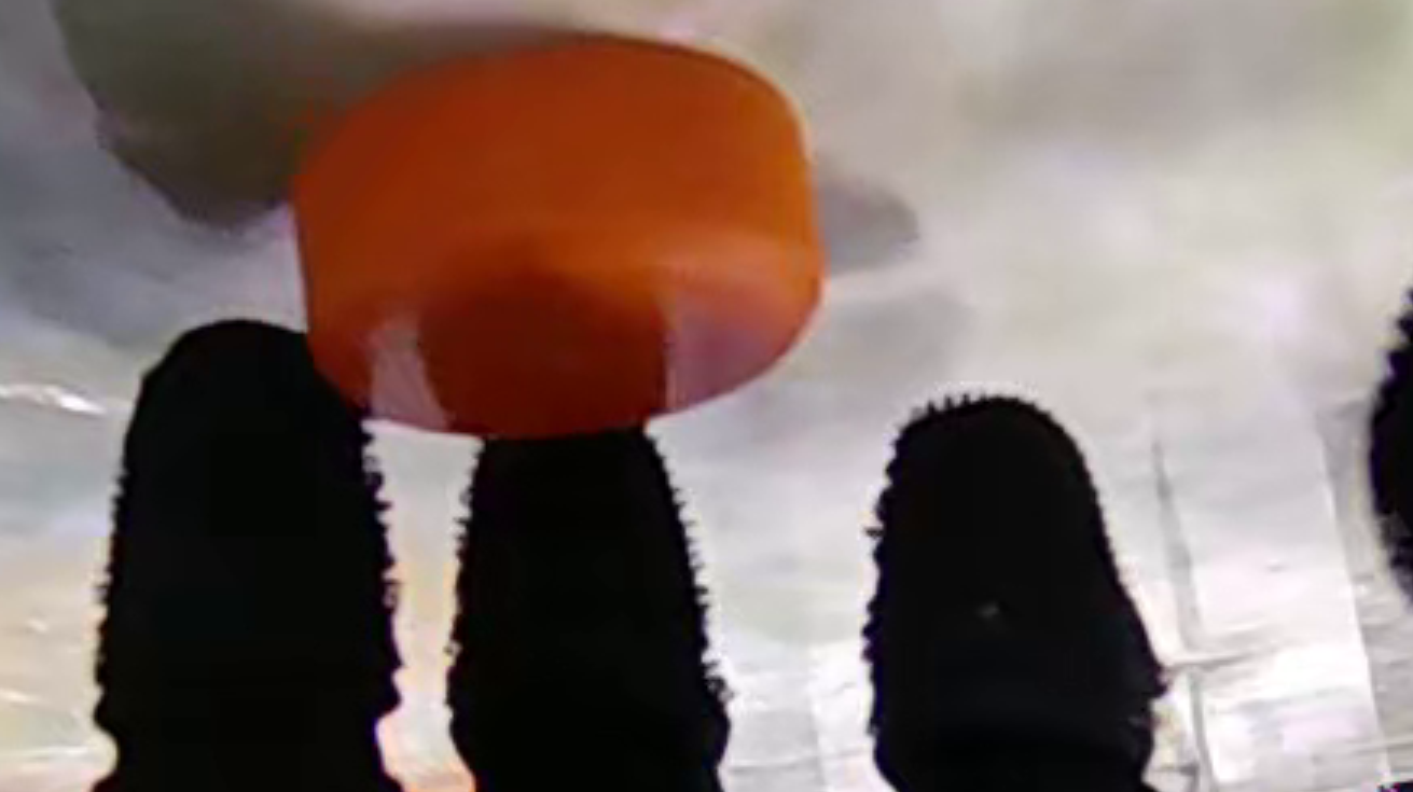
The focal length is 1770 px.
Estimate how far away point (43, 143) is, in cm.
10.5
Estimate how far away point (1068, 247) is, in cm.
14.3
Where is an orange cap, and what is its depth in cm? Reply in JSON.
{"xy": [560, 250], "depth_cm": 10.1}
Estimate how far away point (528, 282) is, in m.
0.103
